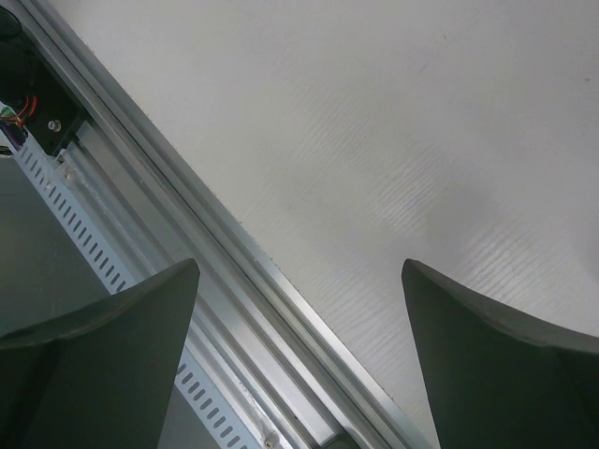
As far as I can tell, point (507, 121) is 25.8 cm from the camera.
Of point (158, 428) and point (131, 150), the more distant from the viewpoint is point (131, 150).
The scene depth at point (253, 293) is 33.4 cm.
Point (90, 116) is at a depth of 39.4 cm.
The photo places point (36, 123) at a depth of 40.9 cm.
